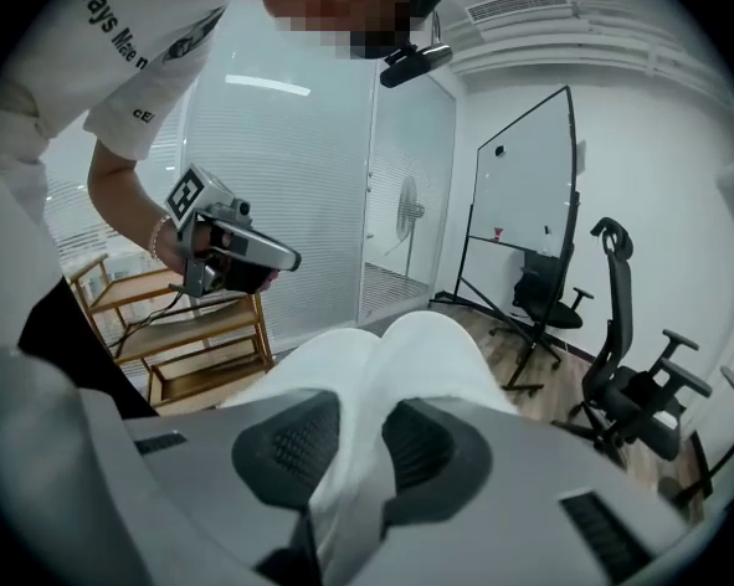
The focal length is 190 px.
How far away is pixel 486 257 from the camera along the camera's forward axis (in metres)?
1.82

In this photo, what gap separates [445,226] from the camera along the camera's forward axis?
78.03 inches

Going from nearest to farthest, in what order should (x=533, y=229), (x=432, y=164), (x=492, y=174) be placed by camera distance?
(x=533, y=229)
(x=492, y=174)
(x=432, y=164)

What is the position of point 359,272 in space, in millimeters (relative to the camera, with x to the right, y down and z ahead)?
(-56, -156, 1409)

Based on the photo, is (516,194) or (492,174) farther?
(492,174)

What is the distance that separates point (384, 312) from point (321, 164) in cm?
128.4

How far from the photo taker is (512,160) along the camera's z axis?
846mm

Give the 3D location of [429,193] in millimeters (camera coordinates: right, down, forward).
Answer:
(610, -980, 1659)

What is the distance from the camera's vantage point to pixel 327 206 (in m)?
1.09

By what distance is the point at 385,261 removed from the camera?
1.55 m

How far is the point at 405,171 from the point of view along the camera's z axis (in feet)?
4.58

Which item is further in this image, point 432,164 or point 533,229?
point 432,164

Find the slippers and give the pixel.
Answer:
[399, 359]

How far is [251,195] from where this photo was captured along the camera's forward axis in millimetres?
808

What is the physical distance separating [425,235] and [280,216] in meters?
1.37

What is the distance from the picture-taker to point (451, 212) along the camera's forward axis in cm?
190.8

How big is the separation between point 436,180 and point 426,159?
0.818ft

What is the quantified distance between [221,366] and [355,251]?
1.15m
